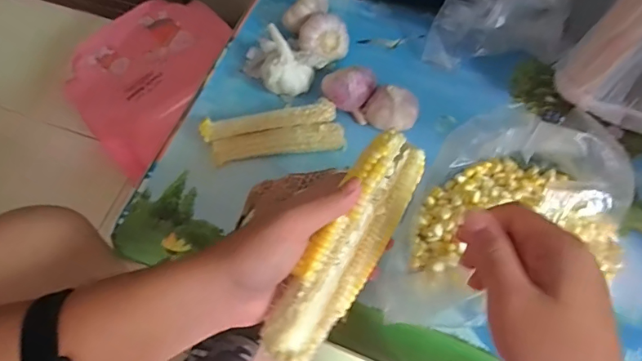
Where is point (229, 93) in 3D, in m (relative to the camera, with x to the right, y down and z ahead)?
(-0.103, -0.097, 0.512)

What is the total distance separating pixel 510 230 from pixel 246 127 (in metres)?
0.27

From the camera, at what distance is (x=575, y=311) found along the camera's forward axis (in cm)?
23.8

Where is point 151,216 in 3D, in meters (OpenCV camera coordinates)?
(-0.166, 0.035, 0.451)

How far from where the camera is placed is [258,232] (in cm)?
29.4

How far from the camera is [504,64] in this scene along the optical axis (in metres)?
0.51

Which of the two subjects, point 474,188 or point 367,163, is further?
point 474,188

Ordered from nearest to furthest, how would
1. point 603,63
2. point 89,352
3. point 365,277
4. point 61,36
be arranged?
point 89,352 → point 365,277 → point 603,63 → point 61,36

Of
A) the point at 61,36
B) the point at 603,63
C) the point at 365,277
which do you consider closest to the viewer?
the point at 365,277

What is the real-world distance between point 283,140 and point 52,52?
1.03 meters

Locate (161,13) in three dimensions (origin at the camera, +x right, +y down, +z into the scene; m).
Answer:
(-0.322, -0.336, 0.916)

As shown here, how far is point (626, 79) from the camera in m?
0.42

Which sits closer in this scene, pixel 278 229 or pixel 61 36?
pixel 278 229

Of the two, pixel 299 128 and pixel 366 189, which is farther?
pixel 299 128

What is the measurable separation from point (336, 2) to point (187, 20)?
0.47 meters

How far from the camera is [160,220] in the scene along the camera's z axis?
0.45 m

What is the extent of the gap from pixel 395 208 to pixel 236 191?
0.19 meters

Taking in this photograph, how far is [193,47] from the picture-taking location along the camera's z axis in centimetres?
88.8

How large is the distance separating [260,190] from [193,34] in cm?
56.7

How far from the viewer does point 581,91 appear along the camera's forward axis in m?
0.42

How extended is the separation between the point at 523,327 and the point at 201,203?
309 mm

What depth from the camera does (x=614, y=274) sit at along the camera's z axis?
40.1 cm

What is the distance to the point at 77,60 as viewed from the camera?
0.86 metres
